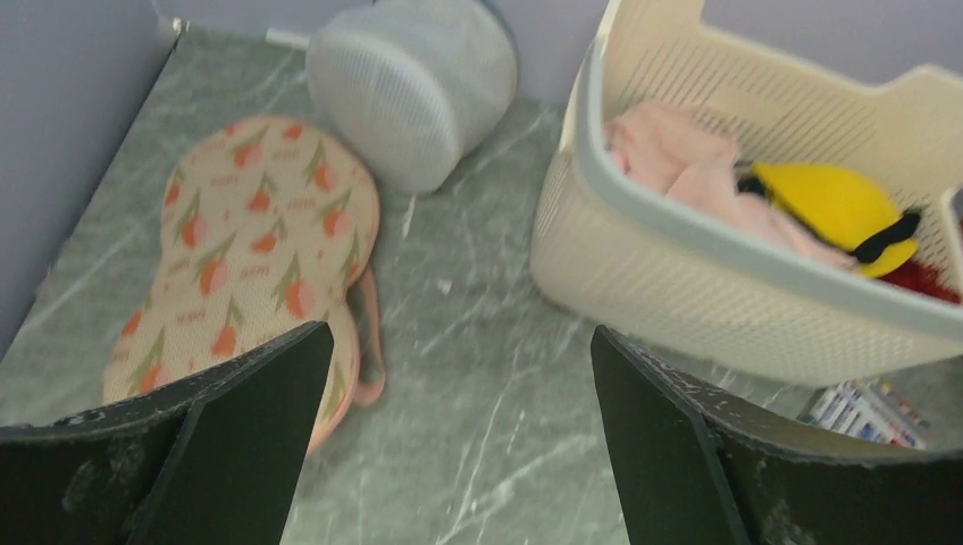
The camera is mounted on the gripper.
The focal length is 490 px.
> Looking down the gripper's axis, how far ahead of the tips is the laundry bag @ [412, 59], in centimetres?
28.7 centimetres
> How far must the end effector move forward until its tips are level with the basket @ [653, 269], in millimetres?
153 millimetres
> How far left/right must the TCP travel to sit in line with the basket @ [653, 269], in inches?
Right 5.2 inches
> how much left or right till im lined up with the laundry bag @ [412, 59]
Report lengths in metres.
Left 0.049 metres
